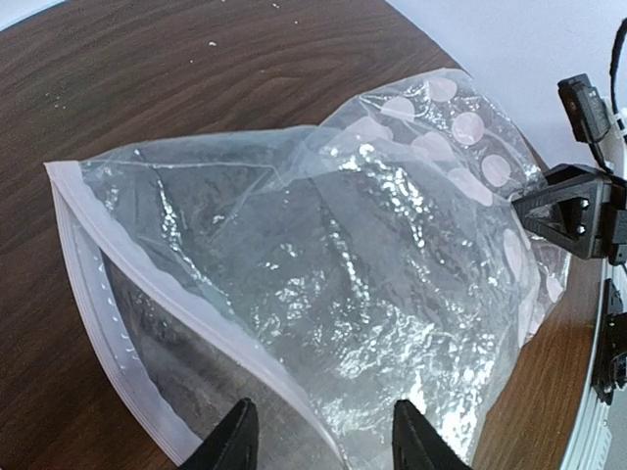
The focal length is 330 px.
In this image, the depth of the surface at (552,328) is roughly 11.4in.
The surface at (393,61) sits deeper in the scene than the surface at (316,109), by 3.1in.
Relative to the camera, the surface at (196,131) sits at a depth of 8.1in.
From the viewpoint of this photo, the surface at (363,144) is 8.3in away.
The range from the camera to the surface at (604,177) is 7.3in.
